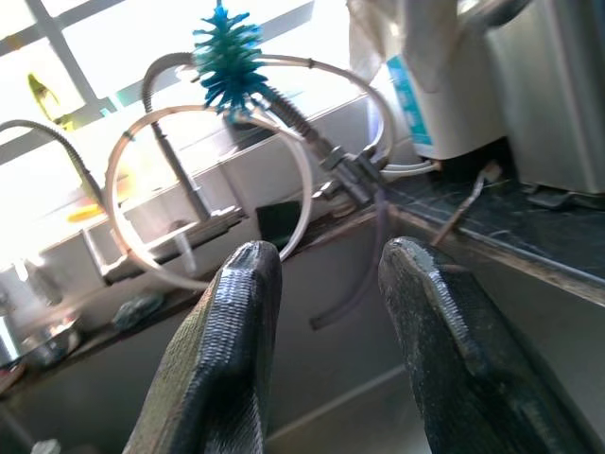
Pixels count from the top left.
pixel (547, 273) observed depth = 22 cm
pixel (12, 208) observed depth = 48 cm
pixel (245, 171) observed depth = 49 cm
